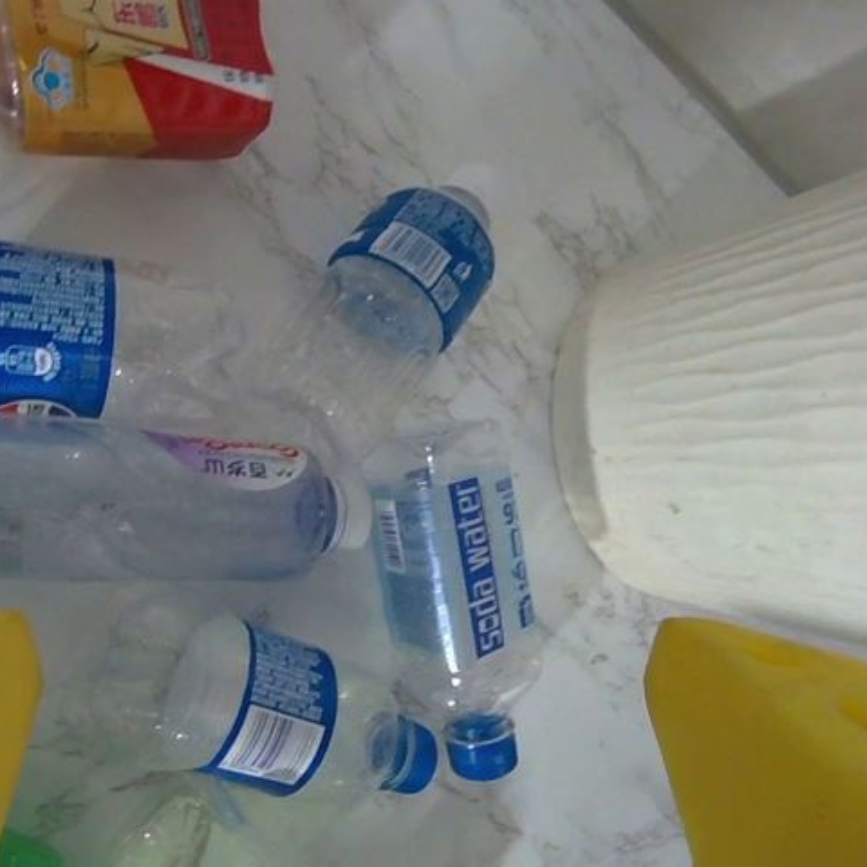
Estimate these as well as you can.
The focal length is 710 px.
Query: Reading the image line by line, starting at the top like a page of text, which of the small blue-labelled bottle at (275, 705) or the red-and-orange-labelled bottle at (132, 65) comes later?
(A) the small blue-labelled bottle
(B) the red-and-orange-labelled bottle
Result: A
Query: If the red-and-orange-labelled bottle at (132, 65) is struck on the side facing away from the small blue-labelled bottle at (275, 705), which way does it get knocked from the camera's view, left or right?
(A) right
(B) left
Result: A
